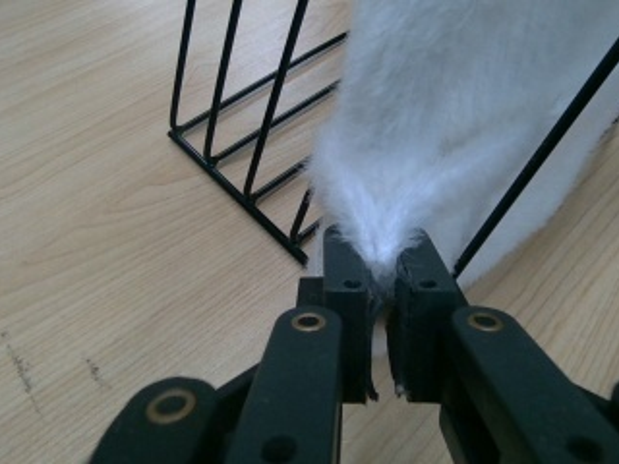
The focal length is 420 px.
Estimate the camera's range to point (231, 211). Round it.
Roughly 20 centimetres.

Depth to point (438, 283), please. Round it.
Roughly 8 centimetres.

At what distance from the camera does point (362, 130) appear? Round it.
It's about 10 centimetres away.

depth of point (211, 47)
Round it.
Close to 27 centimetres.

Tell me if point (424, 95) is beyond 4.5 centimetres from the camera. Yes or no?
Yes

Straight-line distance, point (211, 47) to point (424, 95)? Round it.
Close to 21 centimetres.

